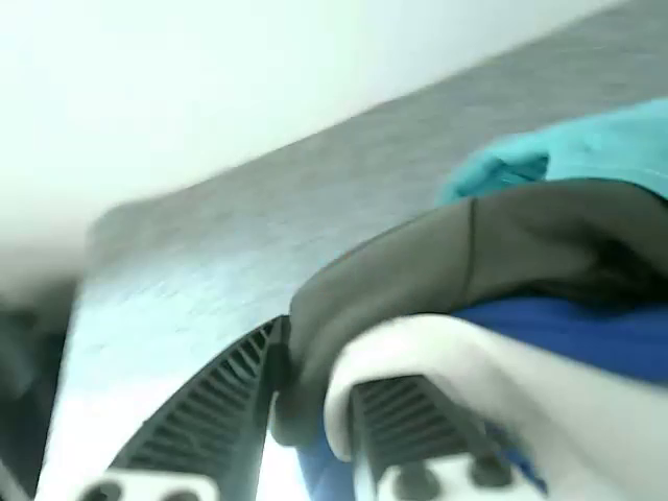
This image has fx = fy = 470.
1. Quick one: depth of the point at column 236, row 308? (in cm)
Its depth is about 42.0 centimetres.
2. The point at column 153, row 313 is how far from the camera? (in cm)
The camera is 46.7 centimetres from the point at column 153, row 313.
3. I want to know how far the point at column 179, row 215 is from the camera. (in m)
The point at column 179, row 215 sits about 0.514 metres away.
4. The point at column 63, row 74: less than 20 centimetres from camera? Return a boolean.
False
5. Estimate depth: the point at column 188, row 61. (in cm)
It's 38.6 centimetres away.
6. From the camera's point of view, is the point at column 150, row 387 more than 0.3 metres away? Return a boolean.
True
